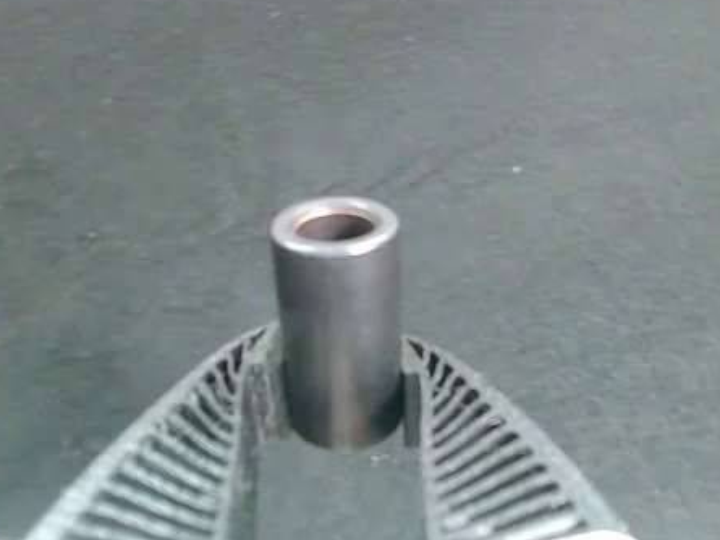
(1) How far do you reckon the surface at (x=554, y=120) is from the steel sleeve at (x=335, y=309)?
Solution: 16.5 centimeters.
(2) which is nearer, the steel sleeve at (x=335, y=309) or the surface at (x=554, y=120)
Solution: The steel sleeve at (x=335, y=309).
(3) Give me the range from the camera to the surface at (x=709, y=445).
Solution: 19.4 centimeters.
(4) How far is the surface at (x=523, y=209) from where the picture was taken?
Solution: 22.8 centimeters.
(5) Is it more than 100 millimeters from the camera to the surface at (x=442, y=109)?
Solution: Yes.
